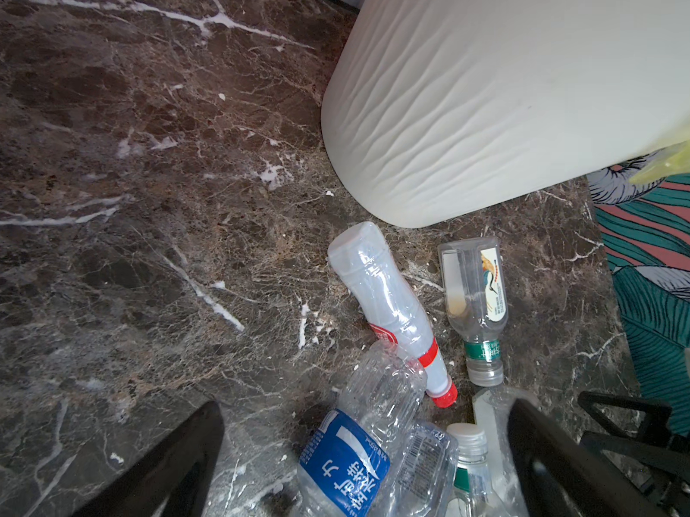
How far ahead along the tool axis is the blue-capped bottle at (343, 467) from the TCP? Tell me briefly.
Answer:
About 5.9cm along the axis.
Looking at the image, does the blue-capped bottle at (343, 467) sit to the right of the end effector?
Answer:
no
